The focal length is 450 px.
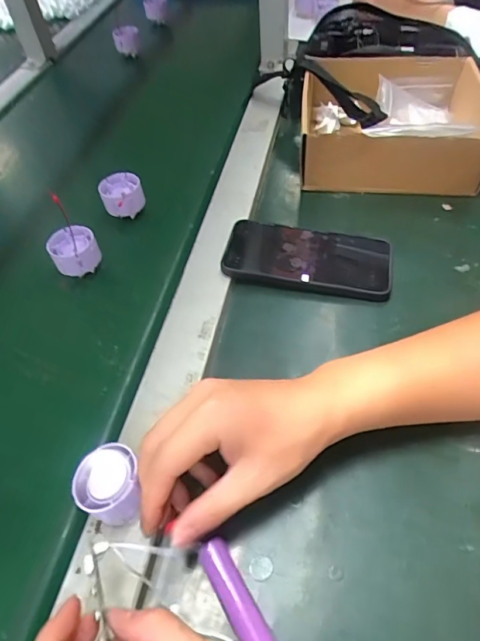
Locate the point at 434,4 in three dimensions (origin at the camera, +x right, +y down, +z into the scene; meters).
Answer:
(0.305, -0.494, 0.707)

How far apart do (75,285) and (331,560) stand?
34.1cm

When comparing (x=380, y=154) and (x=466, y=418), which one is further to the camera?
(x=380, y=154)

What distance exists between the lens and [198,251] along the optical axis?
46.3cm

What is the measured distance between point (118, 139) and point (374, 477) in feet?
2.670

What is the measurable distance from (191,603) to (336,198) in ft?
1.378

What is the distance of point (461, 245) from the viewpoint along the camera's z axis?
463 millimetres

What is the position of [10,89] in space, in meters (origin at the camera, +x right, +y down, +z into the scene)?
(-0.390, -0.392, 0.765)

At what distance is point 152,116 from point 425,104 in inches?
20.50

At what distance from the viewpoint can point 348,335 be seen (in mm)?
409

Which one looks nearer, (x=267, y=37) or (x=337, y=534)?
(x=337, y=534)

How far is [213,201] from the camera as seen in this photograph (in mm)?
512

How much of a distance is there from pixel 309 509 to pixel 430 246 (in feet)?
0.986

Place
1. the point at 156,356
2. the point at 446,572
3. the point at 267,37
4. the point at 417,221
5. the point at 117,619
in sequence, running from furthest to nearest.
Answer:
the point at 267,37 → the point at 417,221 → the point at 156,356 → the point at 446,572 → the point at 117,619

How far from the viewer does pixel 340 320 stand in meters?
0.417

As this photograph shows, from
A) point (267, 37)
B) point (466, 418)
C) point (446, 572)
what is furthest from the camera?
point (267, 37)

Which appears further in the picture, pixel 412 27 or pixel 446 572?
pixel 412 27

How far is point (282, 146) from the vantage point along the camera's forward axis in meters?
0.598

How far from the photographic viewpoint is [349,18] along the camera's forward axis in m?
0.599

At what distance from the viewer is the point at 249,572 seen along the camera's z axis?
0.287m

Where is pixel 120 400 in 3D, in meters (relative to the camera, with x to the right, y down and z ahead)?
(-0.098, 0.065, 0.368)

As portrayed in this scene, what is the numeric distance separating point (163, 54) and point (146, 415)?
820 millimetres

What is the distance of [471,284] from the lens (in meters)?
0.431
